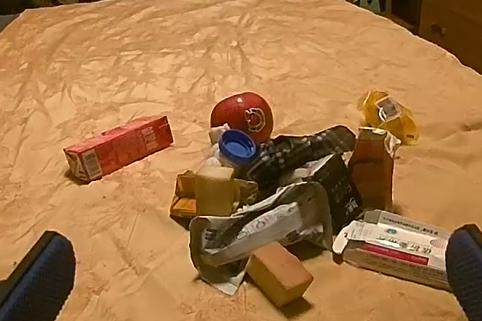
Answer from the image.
(1) I'd like to know which is nearer the camera: the crumpled silver packet near x=258, y=236 or the blue-capped bottle near x=235, y=149.
(a) the blue-capped bottle (b) the crumpled silver packet
Solution: b
(2) Compared to 2 cm, is the small brown block near x=277, y=275 wider?
(a) Yes (b) No
Solution: a
(3) I'm wondering how far the small brown block near x=277, y=275 is from the red box near x=117, y=147.
(a) 106.7 cm (b) 53.6 cm (c) 26.9 cm
Solution: c
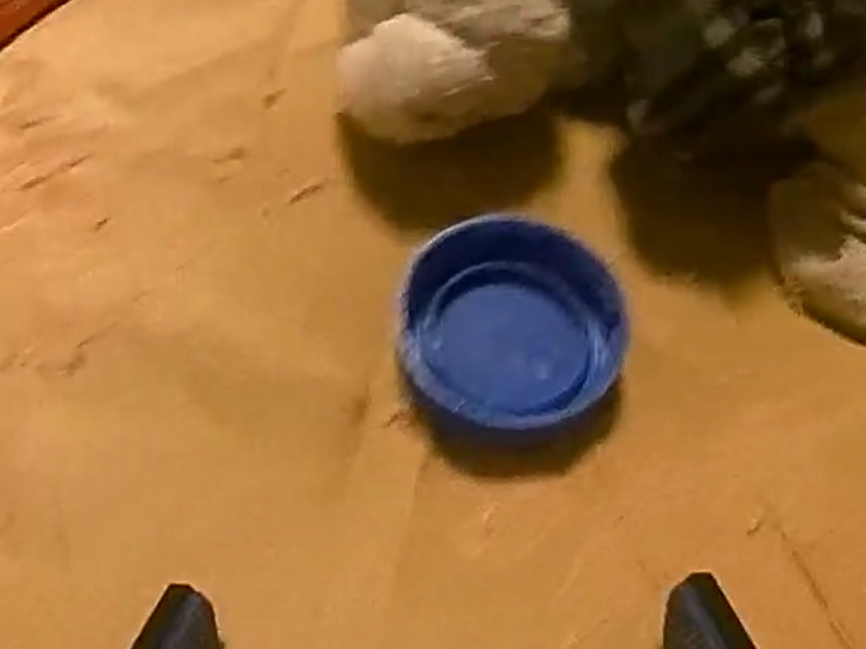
(4) Compared to 8 cm, is the blue bottle cap near x=514, y=344 wider?
(a) No (b) Yes
Solution: a
